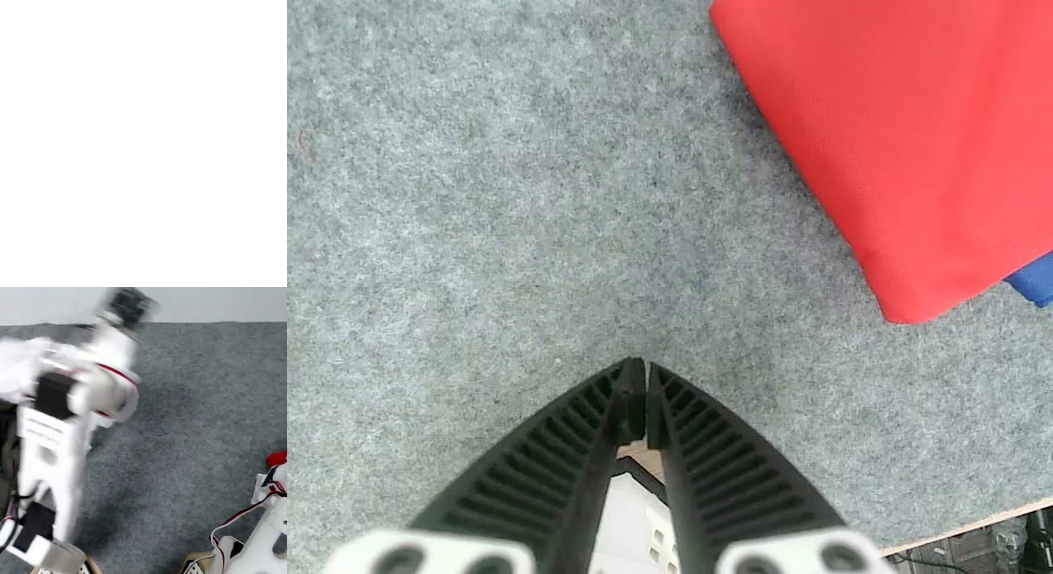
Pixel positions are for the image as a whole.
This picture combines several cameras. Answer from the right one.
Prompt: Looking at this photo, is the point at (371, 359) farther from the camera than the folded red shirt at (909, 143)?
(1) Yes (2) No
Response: 1

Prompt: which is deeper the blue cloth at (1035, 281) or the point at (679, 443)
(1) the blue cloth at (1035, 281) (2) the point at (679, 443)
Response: 1

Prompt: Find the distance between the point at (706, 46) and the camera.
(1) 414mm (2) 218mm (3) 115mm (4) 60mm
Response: 2

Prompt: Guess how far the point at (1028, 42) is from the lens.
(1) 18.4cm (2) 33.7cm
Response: 1

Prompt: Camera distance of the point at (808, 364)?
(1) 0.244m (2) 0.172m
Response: 1

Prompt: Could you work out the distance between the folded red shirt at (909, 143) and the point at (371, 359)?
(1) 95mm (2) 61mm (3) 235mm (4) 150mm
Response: 3

